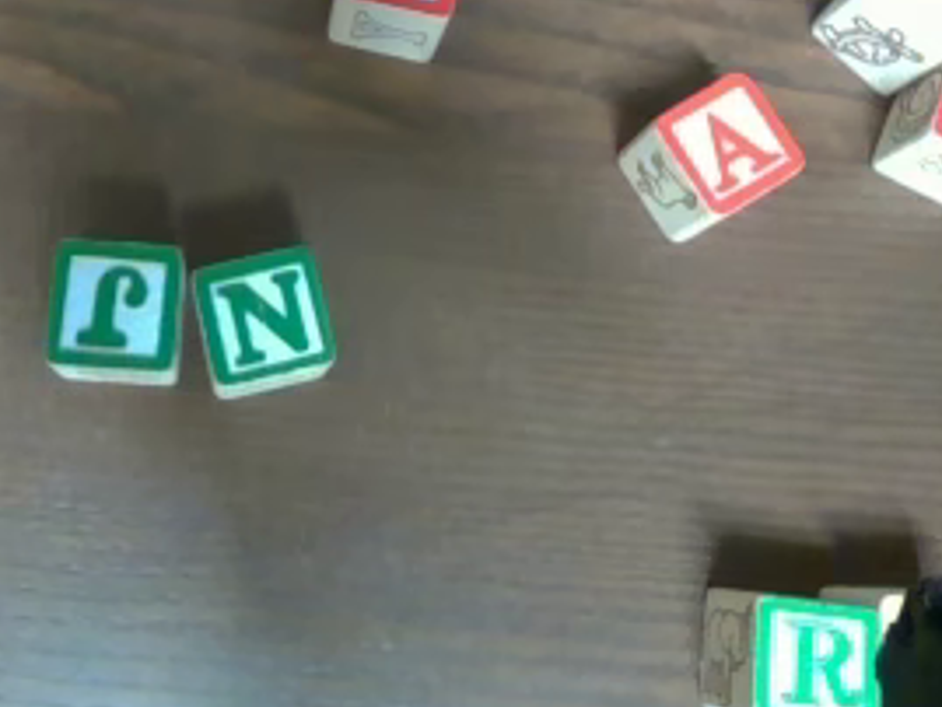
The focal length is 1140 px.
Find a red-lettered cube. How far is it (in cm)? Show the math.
Position in the image: (709, 159)
Opposite edges: (645, 199), (775, 117)
Apparent size = √((775 - 645)² + (199 - 117)²) = 154 px
Actual size ≈ 3.8 cm
Depth = focal length × actual size / apparent size = 1140 × 3.8 / 154 = 28.1 cm
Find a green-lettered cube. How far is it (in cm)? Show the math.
Position in the image: (117, 278)
Opposite edges: (113, 379), (120, 243)
Apparent size = √((120 - 113)² + (379 - 243)²) = 136 px
Actual size ≈ 3.2 cm
Depth = focal length × actual size / apparent size = 1140 × 3.2 / 136 = 26.8 cm
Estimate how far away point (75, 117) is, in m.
0.307
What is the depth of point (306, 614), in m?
0.283
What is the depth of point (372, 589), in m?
0.285
